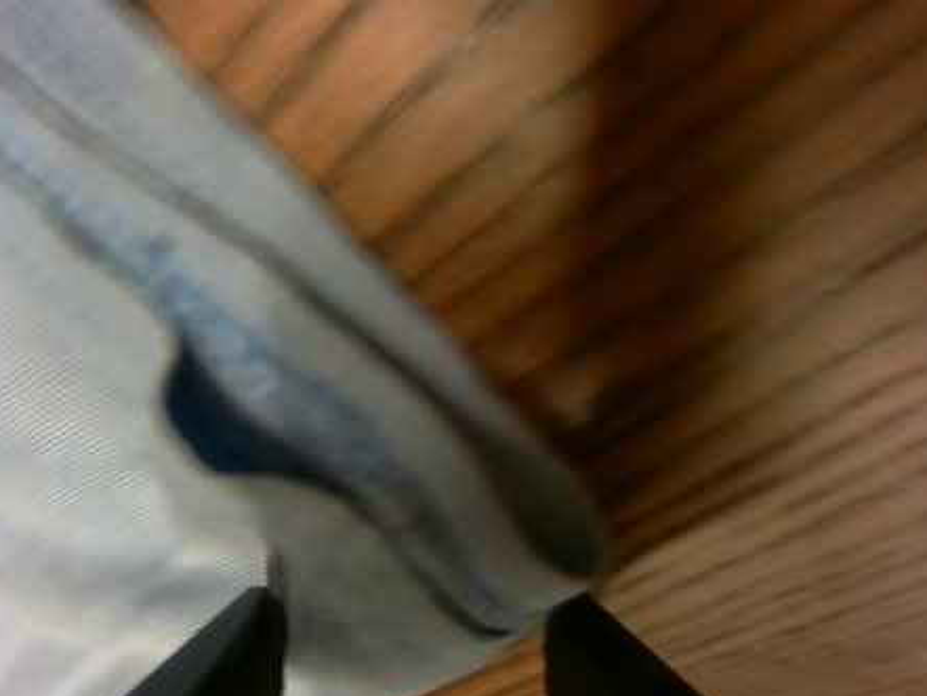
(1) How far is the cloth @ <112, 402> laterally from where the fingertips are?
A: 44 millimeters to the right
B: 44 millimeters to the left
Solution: B
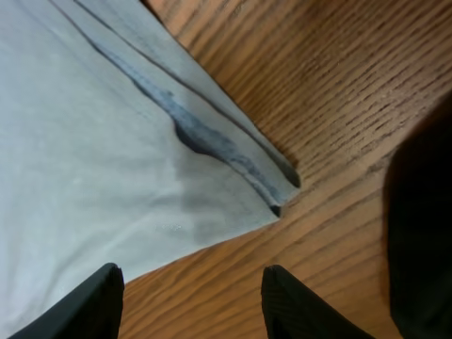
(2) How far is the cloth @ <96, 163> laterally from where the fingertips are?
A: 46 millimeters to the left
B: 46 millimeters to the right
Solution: A
